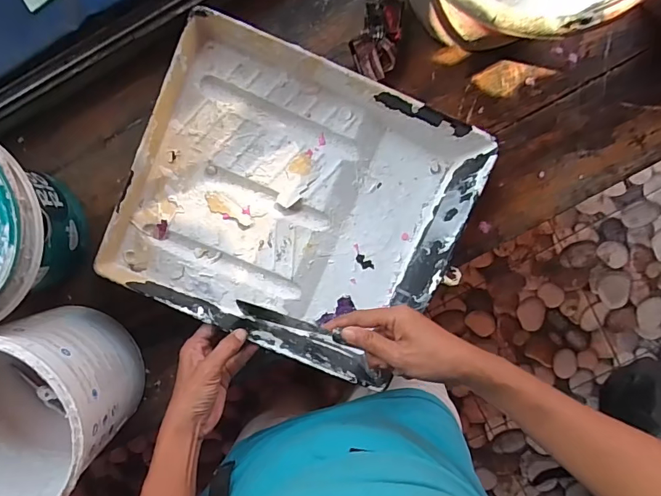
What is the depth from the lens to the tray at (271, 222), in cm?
48.8
